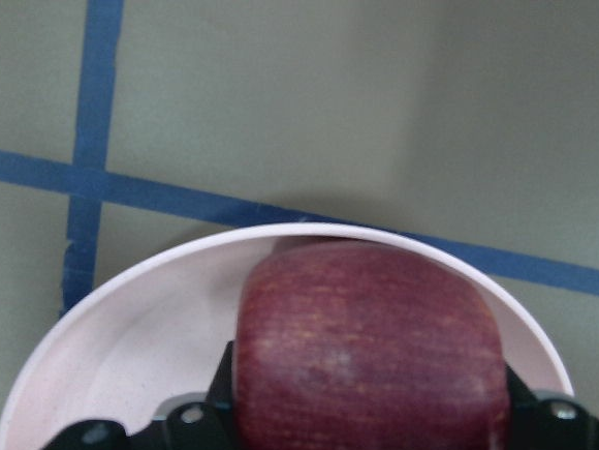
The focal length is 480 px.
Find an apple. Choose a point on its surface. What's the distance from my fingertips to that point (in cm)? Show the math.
Where the fingertips would meet: at (358, 364), depth ≈ 15.9 cm
Apple: at (367, 352), depth ≈ 10.8 cm
Ahead = object depth − fingertip depth = 10.8 − 15.9 = -5.1 cm
Right of the fingertips ≈ -0.2 cm
Down from the fingertips ≈ -1.5 cm
Straight-line distance = √(ahead² + right² + down²) = √((-5.1)² + (-0.2)² + (-1.5)²) = 5.3 cm
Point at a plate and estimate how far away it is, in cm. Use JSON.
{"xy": [139, 321], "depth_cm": 15.7}
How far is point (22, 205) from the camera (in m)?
0.15
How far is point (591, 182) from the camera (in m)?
0.17
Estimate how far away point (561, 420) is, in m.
0.10
